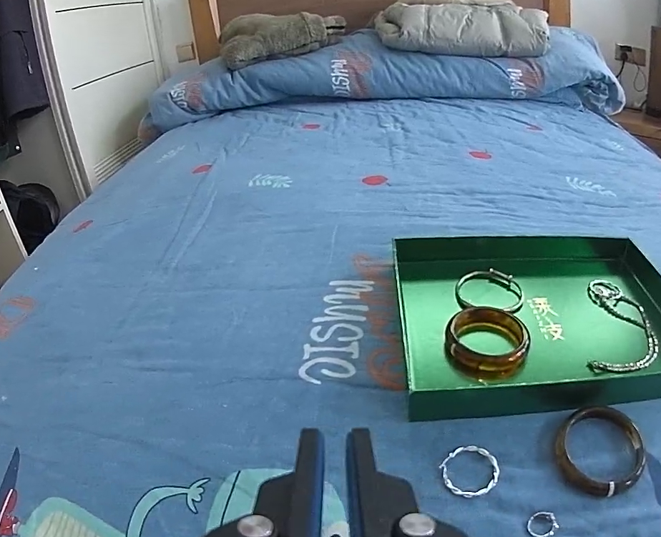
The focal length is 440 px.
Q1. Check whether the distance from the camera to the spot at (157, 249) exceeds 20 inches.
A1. Yes.

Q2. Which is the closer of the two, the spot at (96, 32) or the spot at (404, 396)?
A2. The spot at (404, 396).

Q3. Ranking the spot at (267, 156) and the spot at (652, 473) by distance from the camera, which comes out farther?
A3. The spot at (267, 156).

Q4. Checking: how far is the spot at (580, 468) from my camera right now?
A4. 10.0 inches.

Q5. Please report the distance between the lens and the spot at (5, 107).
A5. 39.4 inches.

